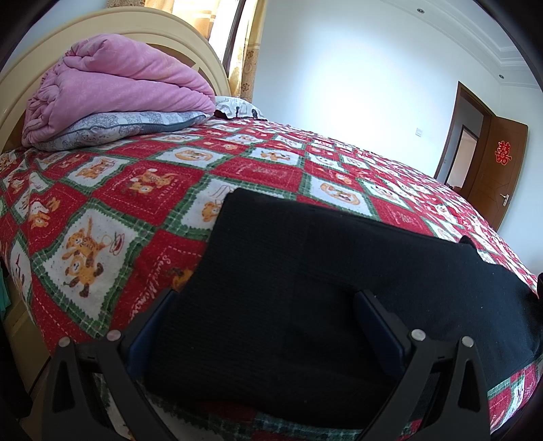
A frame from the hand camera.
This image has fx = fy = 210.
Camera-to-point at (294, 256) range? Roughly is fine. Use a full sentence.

The distance from the camera to the point at (294, 256) is 11 centimeters.

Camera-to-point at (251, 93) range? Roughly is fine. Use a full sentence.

The distance from the camera to the point at (251, 93) is 153 centimeters.

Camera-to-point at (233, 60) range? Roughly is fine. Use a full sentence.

The distance from the camera to the point at (233, 60) is 128 centimeters.

